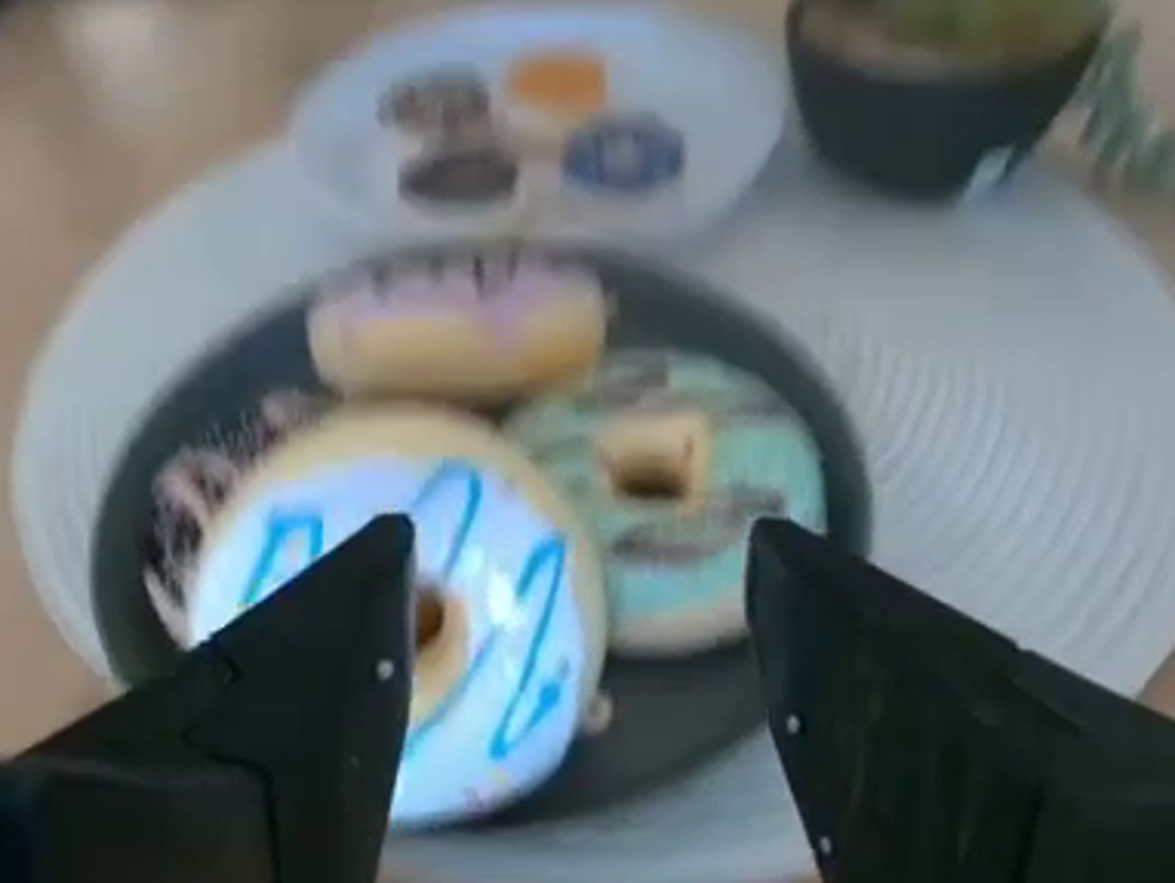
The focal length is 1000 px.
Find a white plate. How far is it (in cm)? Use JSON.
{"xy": [690, 69], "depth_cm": 41.7}
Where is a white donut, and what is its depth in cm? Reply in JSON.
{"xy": [416, 463], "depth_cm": 19.7}
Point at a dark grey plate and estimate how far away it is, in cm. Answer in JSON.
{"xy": [690, 696], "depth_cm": 20.8}
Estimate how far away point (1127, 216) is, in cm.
33.5
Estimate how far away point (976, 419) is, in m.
0.28
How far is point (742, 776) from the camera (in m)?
0.21
